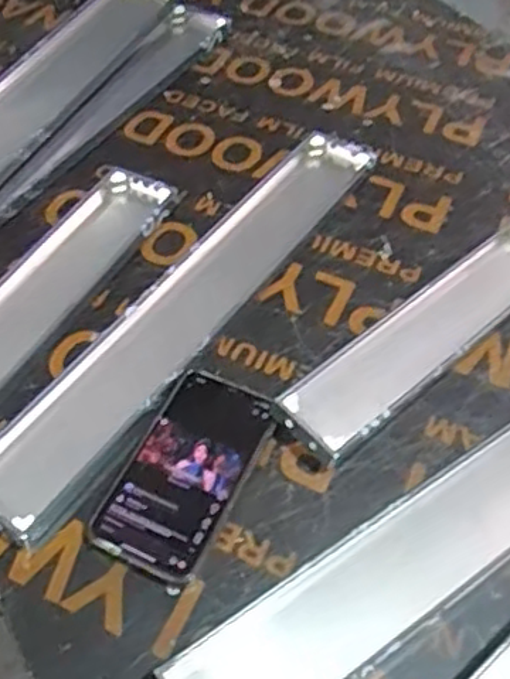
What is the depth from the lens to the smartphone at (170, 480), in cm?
54.8
